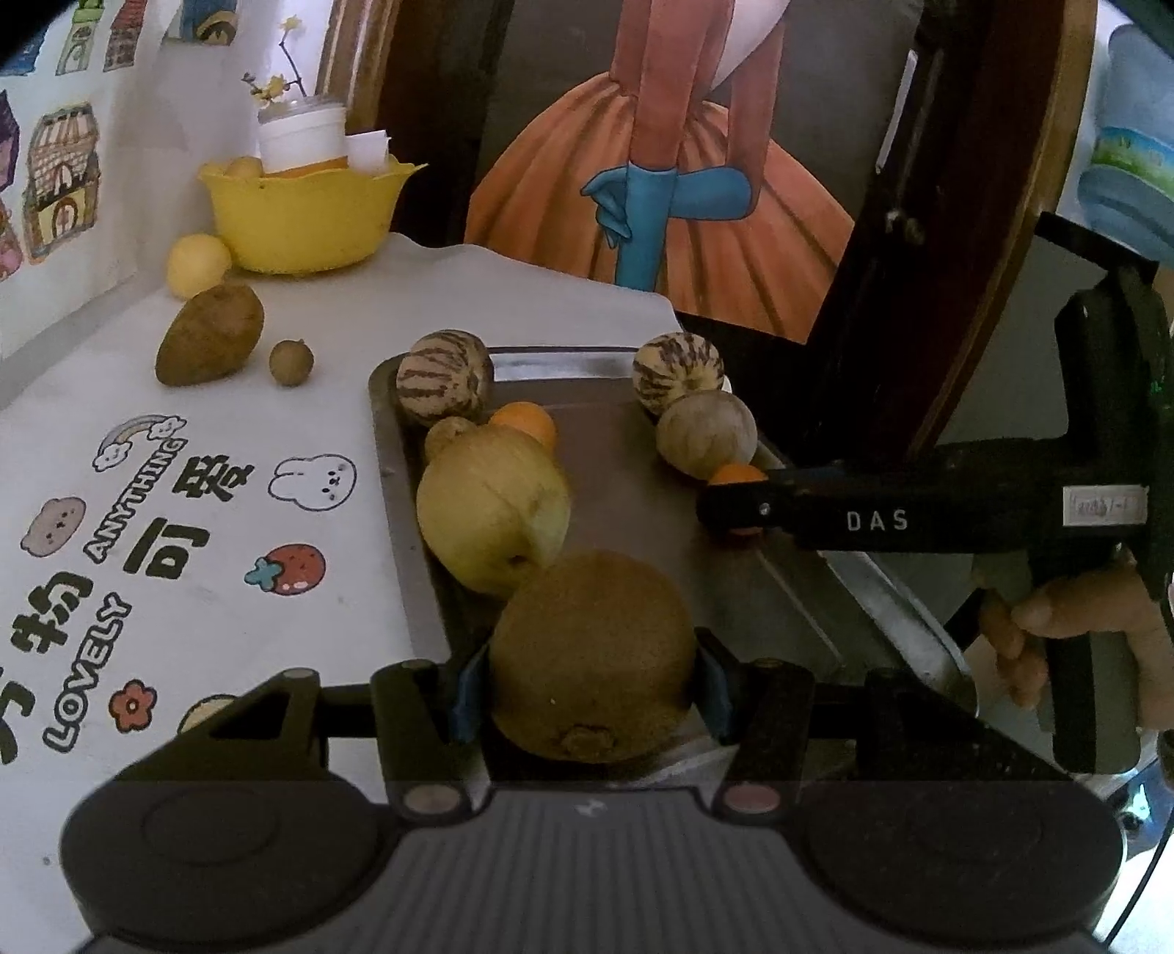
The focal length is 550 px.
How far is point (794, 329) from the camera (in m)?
0.866
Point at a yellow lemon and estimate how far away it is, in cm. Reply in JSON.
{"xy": [197, 265], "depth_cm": 31.5}
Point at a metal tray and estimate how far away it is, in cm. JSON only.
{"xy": [630, 506], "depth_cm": 25.2}
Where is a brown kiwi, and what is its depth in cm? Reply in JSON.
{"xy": [590, 653], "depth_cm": 11.7}
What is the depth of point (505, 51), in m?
0.551
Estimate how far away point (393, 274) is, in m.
0.444
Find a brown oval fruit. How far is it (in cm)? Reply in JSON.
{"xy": [209, 334], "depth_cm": 23.4}
